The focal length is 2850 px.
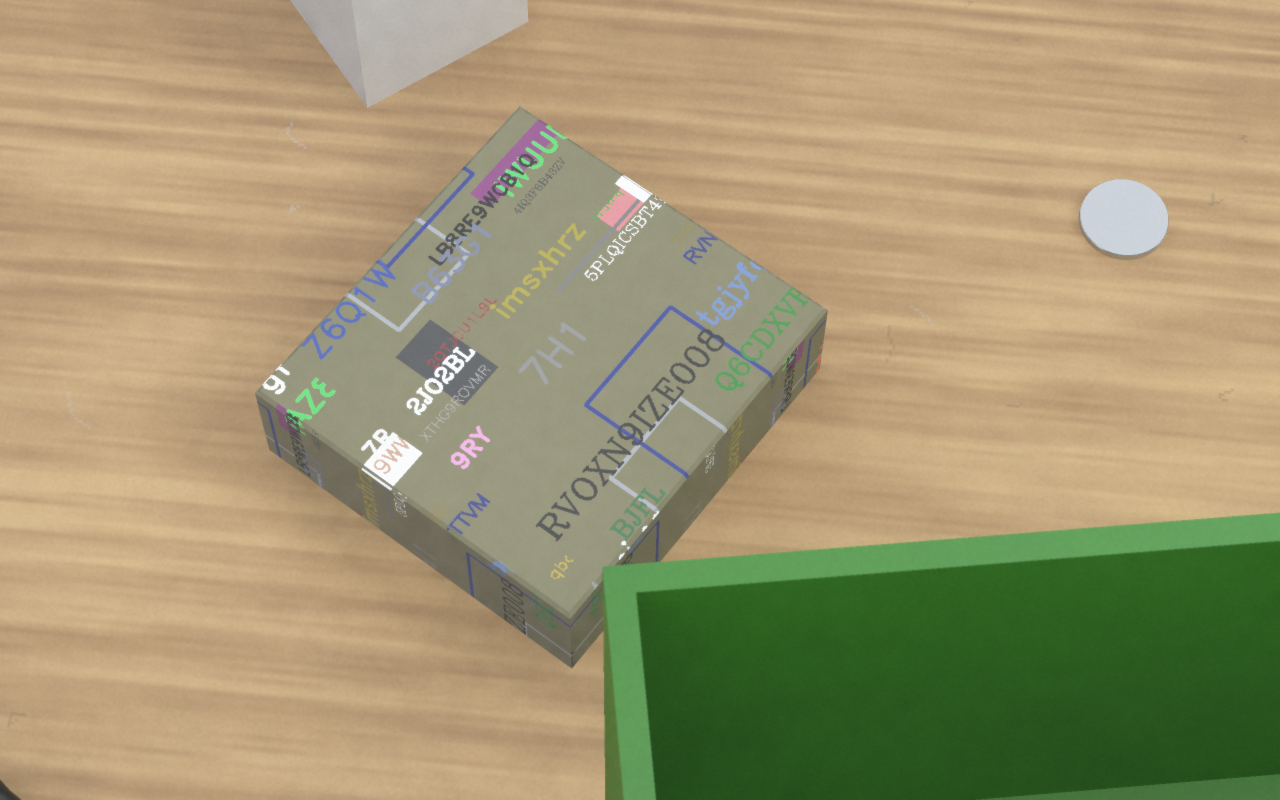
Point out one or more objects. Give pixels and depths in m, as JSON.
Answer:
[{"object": "coin", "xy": [1123, 219], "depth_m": 0.605}]

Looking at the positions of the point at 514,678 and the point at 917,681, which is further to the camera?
the point at 514,678

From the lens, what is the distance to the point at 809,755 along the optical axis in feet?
1.688

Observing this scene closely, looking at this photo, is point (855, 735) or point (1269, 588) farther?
point (855, 735)

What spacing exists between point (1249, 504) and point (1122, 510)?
2.6 centimetres

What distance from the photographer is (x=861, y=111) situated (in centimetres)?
61.9

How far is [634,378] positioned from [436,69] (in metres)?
0.103

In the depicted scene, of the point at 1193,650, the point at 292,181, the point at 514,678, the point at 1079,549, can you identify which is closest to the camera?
the point at 1079,549

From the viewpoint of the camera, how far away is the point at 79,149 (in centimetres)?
61.3

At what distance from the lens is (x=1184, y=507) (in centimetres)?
57.8

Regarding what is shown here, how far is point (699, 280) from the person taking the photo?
0.569 m

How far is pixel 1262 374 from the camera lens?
23.28 inches

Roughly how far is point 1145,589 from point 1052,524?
0.119 metres

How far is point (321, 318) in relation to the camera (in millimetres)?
595

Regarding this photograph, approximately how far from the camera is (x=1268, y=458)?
22.94 inches

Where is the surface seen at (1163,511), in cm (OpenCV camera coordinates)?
(10.6, 2.3, 57.7)

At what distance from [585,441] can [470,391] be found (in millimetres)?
25

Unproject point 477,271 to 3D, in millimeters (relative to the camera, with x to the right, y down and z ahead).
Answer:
(-32, -26, 569)
